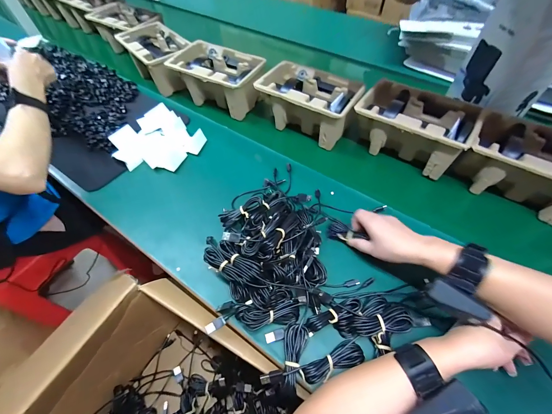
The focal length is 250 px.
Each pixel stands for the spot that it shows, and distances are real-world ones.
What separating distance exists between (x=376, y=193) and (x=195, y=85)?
551mm

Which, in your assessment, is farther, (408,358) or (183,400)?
(183,400)

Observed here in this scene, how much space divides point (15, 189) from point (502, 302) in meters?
0.746

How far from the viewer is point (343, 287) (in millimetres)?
420

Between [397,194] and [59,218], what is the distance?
924mm

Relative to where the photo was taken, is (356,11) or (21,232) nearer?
(21,232)

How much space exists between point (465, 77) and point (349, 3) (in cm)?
169.2

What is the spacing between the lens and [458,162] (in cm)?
52.3

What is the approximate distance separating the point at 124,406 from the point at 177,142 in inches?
22.69

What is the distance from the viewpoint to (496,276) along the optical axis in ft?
1.022

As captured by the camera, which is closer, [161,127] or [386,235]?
[386,235]

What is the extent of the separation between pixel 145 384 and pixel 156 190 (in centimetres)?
42.8

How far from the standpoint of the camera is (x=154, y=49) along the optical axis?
2.530 feet

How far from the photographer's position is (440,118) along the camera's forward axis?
0.537 metres

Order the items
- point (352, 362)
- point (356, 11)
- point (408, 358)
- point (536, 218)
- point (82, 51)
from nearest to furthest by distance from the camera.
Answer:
point (408, 358) → point (352, 362) → point (536, 218) → point (82, 51) → point (356, 11)

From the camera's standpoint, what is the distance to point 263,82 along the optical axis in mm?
596

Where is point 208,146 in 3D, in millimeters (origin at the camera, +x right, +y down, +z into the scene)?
(-166, -148, 615)

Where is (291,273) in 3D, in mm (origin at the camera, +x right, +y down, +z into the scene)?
(24, 103, 394)

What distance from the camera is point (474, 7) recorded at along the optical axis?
2.915ft

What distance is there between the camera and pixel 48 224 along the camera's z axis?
2.310 feet

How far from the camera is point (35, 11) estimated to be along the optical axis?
112.3 cm

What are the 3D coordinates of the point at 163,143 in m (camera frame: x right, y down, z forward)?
(-0.268, -0.150, 0.599)

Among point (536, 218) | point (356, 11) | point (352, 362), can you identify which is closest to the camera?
point (352, 362)
